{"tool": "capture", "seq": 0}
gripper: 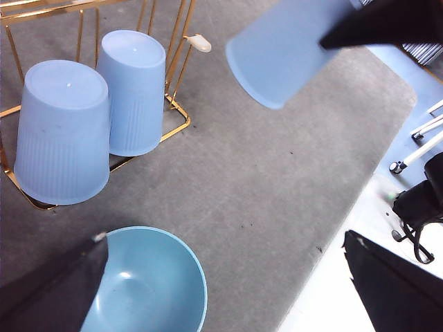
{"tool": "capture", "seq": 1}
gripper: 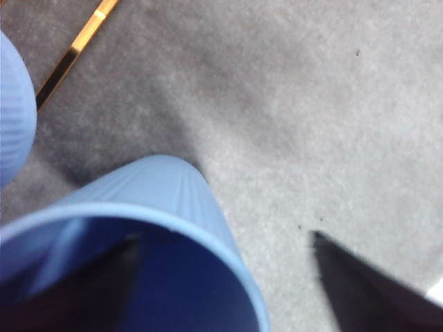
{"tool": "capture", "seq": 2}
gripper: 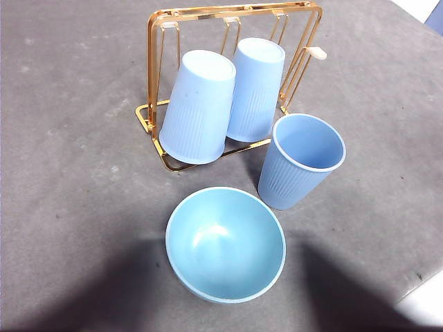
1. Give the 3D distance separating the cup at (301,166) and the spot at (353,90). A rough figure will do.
Straight line: 38 cm.
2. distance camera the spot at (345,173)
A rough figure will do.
Around 48 cm.
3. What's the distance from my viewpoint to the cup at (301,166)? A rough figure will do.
32 cm, roughly.
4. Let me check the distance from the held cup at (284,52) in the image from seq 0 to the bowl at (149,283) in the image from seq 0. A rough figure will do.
roughly 26 cm
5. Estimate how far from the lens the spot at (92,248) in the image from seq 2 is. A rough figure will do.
That's 33 cm.
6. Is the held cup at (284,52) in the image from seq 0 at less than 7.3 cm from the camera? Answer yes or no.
no
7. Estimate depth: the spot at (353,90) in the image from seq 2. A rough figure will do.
62 cm from the camera.
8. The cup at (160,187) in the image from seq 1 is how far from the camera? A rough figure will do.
Roughly 9 cm.
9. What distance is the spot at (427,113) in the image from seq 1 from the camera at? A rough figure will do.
I'd say 18 cm.
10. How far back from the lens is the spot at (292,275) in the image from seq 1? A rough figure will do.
That's 20 cm.
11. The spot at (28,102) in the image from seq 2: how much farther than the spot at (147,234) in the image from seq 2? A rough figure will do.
8 cm farther.
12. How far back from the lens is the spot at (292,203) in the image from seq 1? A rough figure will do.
19 cm, roughly.
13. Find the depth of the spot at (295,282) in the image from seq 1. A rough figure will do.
Maybe 21 cm.
